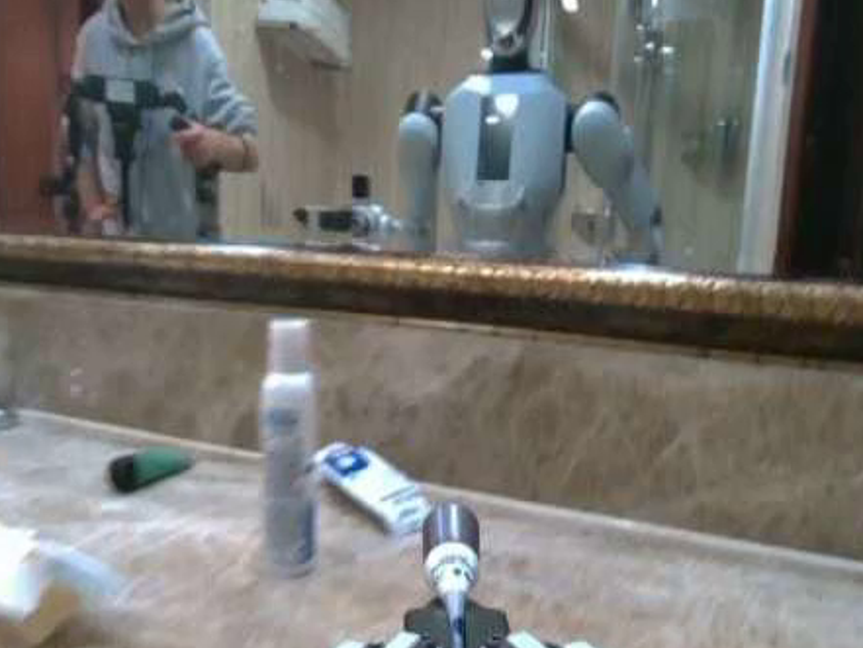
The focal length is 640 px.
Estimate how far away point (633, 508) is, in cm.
60.4
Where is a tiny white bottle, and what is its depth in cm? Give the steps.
Location: (286, 412)
Edge pixels: (263, 448), (316, 448)
Size in the image = 316 − 263 = 53 px
Actual size ≈ 3.7 cm
Distance from the camera = focal length × actual size / size in the image = 640 × 3.7 / 53 = 44.7 cm
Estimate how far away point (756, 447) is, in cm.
56.3
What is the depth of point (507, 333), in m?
0.628
